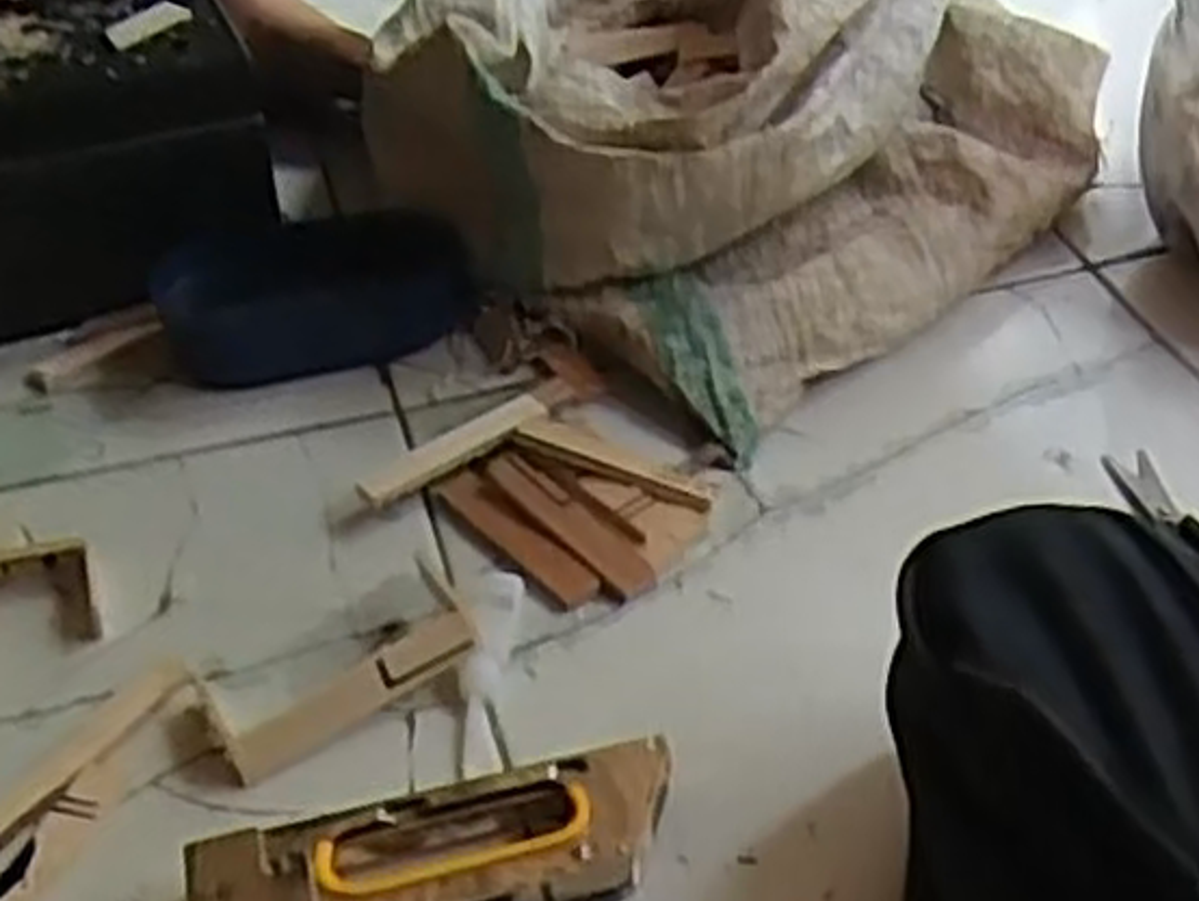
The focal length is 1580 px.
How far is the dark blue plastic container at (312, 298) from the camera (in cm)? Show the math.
Edges: (160, 323), (472, 271)
Actual size: about 16.6 cm
Size in the image = sqrt((472 - 160)^2 + (323 - 271)^2) = 316 px
Depth = focal length * actual size / size in the image = 1580 * 16.6 / 316 = 83.0 cm
